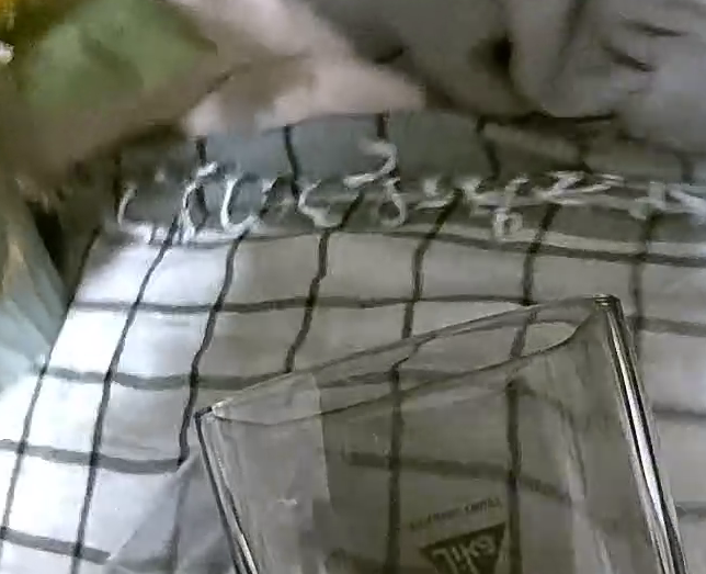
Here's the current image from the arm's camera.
Input: Estimate, in the real 3D scene, the distance from the spot at pixel (140, 466) to the spot at pixel (186, 391).
a. 9 cm b. 5 cm
Output: b.
Input: How far does the spot at pixel (494, 111) lie from the point of view of this shot?
a. 74 cm b. 35 cm c. 154 cm d. 17 cm
Output: b.
Input: In this picture, how far from the camera is the spot at pixel (482, 517)?
a. 9 cm b. 5 cm
Output: a.
Input: Pick the nearer of the spot at pixel (186, 391) and the spot at pixel (339, 401).
a. the spot at pixel (186, 391) b. the spot at pixel (339, 401)
Output: b.
